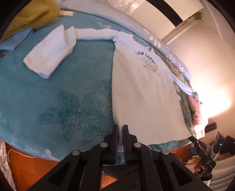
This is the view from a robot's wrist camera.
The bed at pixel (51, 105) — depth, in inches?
That's 3.9in.
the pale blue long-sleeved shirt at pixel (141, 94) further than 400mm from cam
Nope.
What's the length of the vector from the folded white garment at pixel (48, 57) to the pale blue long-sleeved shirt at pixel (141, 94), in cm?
roughly 21.3cm
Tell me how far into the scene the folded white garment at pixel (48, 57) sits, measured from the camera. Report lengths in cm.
11.2cm.
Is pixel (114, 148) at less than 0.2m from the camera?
Yep.
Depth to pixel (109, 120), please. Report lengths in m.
I'd say 0.142m.
